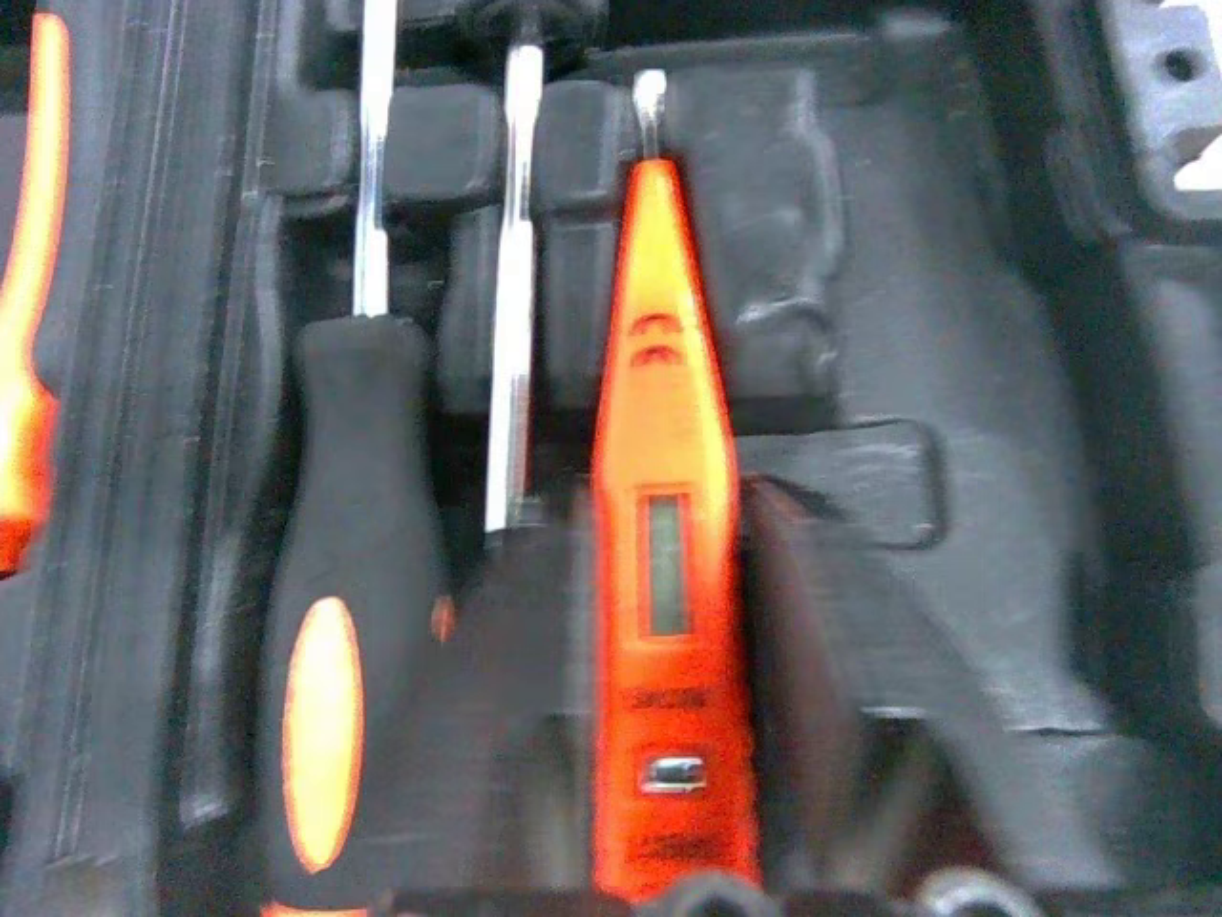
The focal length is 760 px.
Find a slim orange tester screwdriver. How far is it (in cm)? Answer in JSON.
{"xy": [673, 730], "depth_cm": 8.2}
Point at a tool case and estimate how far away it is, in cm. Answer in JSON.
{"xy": [961, 262], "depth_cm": 11.8}
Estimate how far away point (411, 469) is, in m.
0.093
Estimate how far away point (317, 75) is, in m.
0.107
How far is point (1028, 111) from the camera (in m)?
0.110
